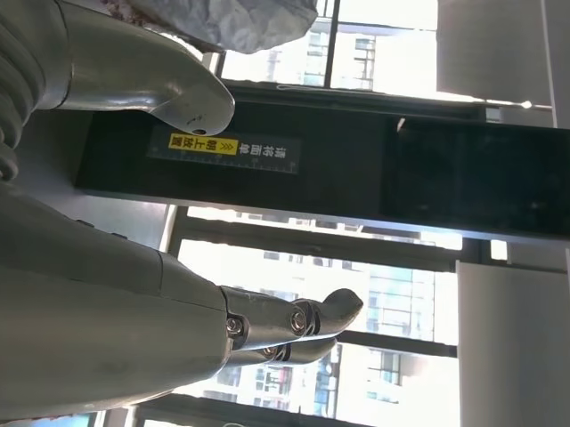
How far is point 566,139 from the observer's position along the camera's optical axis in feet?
1.380

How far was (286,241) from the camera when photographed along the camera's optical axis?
226.2cm

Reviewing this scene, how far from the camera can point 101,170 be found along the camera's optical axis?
1.571ft

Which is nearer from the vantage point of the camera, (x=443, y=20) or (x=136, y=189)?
(x=136, y=189)

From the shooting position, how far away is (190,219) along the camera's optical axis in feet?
7.614

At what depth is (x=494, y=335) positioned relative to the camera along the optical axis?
1658 mm

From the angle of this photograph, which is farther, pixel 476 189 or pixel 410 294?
pixel 410 294

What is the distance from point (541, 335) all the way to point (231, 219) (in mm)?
1655

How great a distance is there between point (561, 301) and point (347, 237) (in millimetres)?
1012

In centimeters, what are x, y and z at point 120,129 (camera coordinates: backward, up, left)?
(-48.1, 10.7, 21.0)

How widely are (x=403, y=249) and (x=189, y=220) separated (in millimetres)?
1263

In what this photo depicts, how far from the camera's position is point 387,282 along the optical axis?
2.176 metres

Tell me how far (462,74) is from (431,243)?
861 millimetres

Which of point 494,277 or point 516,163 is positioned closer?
point 516,163

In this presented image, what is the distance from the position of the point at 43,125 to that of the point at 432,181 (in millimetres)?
432

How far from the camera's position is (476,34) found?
1.887m

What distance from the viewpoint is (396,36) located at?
2.252 meters

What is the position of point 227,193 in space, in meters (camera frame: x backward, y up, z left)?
(-0.456, 0.024, 0.069)

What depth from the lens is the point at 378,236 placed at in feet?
7.205

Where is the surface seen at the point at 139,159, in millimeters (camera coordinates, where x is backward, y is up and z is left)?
(-474, 68, 183)
